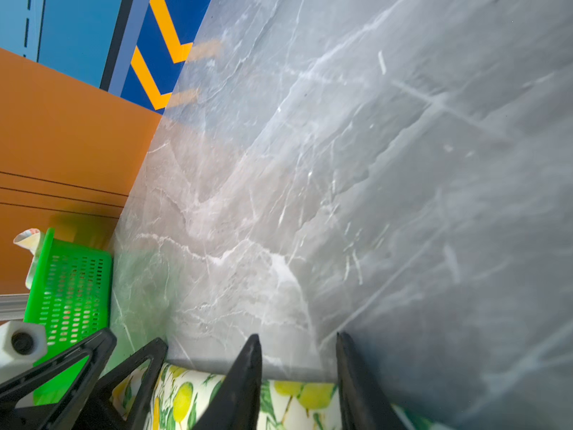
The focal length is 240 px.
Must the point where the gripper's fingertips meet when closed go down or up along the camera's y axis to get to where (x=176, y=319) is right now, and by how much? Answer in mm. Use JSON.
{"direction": "down", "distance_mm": 40}

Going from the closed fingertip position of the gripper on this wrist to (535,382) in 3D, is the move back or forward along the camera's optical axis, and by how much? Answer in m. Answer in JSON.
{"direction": "back", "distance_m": 0.038}

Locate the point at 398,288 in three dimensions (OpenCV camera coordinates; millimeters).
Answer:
(41, 25, 86)

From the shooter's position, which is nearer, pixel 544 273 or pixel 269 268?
pixel 544 273

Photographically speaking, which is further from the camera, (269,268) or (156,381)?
(156,381)

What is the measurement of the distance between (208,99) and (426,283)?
0.254 m

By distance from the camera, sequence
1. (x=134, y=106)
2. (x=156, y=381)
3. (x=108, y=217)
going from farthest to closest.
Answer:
(x=108, y=217), (x=134, y=106), (x=156, y=381)

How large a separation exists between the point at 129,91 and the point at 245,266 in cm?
38.4

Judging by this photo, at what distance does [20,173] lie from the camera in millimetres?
432

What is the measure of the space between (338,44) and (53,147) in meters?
0.506

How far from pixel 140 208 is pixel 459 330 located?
438mm

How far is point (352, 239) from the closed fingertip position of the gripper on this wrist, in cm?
4.6

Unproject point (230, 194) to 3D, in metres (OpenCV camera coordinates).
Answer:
(-0.043, -0.015, 0.189)

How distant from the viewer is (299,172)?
0.135m

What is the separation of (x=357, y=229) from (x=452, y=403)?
60 millimetres

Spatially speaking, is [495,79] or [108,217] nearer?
[495,79]

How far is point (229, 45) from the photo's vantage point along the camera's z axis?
0.235m

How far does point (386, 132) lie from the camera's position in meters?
0.098

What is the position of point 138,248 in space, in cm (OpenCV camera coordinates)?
(-21.4, 4.5, 36.6)

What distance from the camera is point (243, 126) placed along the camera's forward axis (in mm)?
190

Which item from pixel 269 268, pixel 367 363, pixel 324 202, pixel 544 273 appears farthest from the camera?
pixel 269 268

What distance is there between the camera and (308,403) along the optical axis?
0.314 feet

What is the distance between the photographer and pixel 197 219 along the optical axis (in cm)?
22.8

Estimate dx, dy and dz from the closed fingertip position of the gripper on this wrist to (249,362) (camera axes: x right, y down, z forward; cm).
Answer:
(-1.8, -0.5, -1.7)

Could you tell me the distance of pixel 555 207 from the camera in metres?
0.059

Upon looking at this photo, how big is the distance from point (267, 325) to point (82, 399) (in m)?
0.133

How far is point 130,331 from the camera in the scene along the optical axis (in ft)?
1.094
